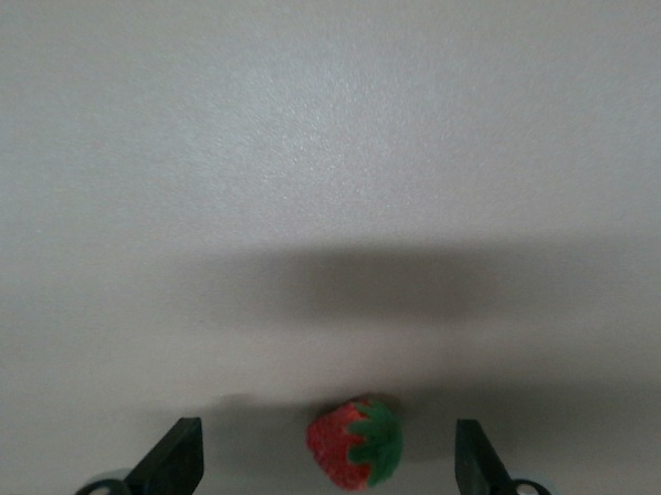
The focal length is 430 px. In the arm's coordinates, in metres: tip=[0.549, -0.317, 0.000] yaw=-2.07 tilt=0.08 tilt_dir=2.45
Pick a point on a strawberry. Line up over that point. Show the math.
Strawberry: pixel (355, 441)
Going straight down, the gripper lands at: (330, 428)
Offset right in the image ≈ 0.010 m
Offset up in the image ≈ 0.003 m
Image right, in the arm's axes = (cos(yaw), sin(yaw)) = (cos(-2.07), sin(-2.07)) = (-0.479, -0.878)
Image up, in the arm's axes = (-sin(yaw), cos(yaw)) = (0.878, -0.479)
Move = offset right · image right + offset up · image up = 0.010 · (-0.479, -0.878) + 0.003 · (0.878, -0.479) = (-0.002, -0.010) m
New position = tip + move = (0.549, -0.317) + (-0.002, -0.010) = (0.547, -0.327) m
Distance to move = √((-0.002)² + (-0.010)²) = 0.010 m
Already lined up (within 0.02 m)? 0.010 < 0.02, so yes
